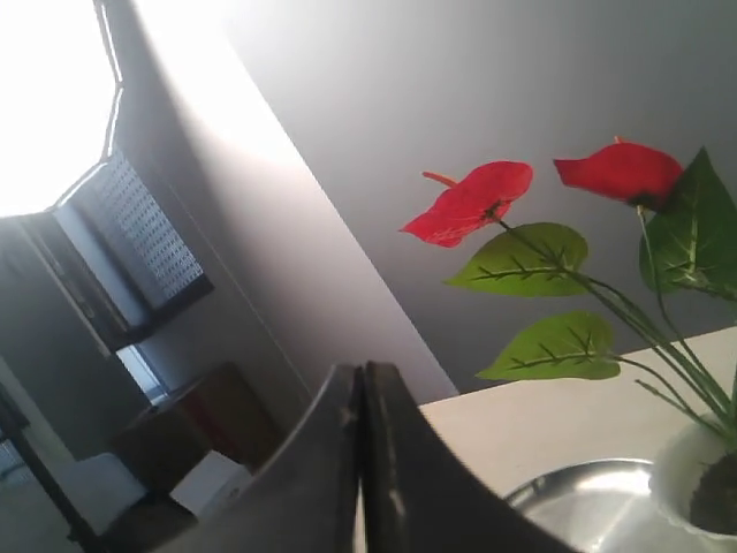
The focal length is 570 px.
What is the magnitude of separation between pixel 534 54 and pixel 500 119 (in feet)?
0.413

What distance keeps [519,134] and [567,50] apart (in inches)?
6.32

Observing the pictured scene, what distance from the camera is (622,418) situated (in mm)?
634

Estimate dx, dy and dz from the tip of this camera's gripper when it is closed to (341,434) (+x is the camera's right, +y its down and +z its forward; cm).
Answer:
(-0.3, -0.5, -3.3)

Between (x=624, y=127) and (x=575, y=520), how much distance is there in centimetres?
66.1

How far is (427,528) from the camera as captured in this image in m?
0.063

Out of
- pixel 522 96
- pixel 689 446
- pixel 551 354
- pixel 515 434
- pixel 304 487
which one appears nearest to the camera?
pixel 304 487

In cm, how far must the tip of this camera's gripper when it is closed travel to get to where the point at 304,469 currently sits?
4.3

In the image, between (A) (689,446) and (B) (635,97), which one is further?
(B) (635,97)

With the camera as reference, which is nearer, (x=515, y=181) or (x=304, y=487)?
(x=304, y=487)

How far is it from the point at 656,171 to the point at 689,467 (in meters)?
0.242

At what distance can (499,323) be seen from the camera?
125.3cm

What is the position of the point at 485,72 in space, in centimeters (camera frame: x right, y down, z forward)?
(21.6, -33.5, 104.1)

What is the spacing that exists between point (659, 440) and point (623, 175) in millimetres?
267

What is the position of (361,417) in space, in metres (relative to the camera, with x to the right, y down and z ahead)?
(-0.001, 0.027, 0.095)

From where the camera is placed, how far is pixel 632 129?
36.68 inches

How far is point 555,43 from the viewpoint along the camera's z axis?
950 millimetres

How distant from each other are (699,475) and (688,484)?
0.034 ft

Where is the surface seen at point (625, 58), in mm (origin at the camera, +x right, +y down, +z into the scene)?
(406, -309, 898)

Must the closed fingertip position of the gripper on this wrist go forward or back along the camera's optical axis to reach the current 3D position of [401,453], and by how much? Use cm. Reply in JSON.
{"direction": "back", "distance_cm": 3.8}

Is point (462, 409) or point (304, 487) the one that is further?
point (462, 409)

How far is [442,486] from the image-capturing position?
73mm

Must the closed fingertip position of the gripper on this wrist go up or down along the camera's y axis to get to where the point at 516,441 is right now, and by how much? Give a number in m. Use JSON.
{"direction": "down", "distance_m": 0.205}

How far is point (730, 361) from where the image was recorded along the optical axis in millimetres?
609

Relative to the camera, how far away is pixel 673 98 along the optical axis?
0.881 m

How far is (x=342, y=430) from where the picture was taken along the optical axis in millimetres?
88

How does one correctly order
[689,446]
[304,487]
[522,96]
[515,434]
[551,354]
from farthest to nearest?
[522,96], [515,434], [551,354], [689,446], [304,487]
